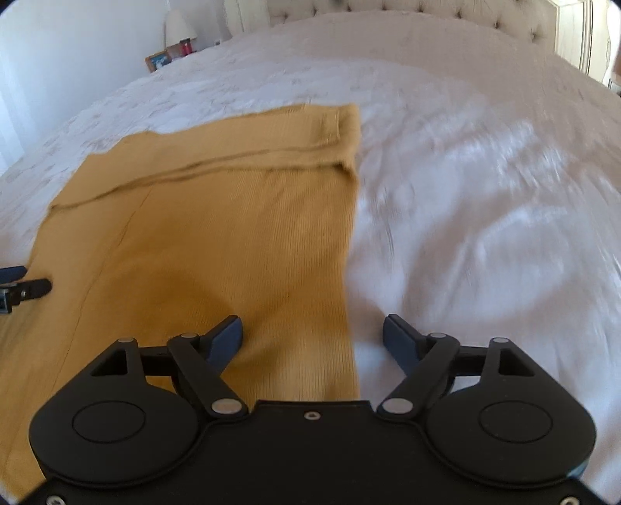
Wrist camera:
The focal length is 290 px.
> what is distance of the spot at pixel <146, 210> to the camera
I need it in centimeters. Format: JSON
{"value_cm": 24.0}
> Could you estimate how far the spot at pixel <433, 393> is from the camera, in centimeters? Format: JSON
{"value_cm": 6.2}
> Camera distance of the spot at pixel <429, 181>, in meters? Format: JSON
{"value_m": 0.223}
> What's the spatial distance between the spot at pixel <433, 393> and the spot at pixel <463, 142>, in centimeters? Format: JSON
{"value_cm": 28.8}
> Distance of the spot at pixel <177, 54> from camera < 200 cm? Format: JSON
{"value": true}
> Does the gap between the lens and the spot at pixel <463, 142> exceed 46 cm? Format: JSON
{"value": false}
